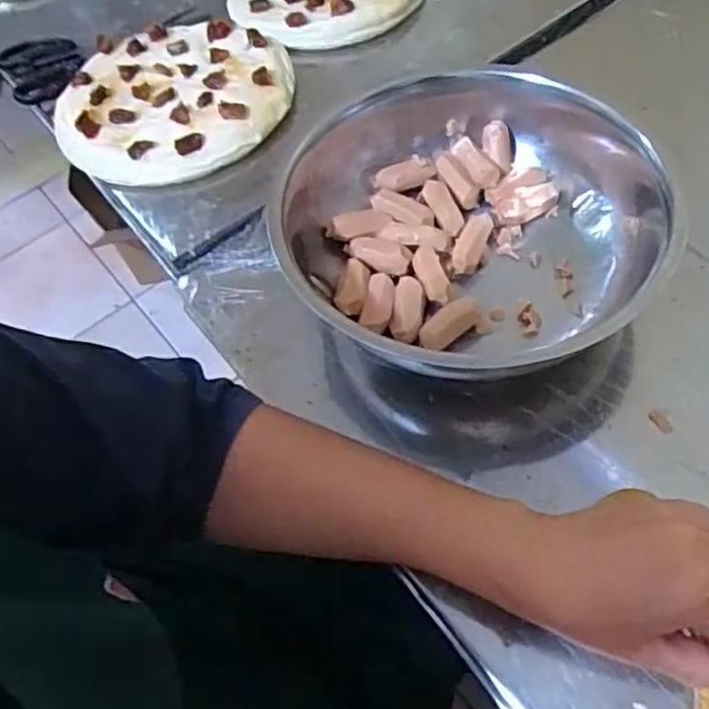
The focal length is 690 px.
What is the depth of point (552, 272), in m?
0.443
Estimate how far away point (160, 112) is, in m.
0.590
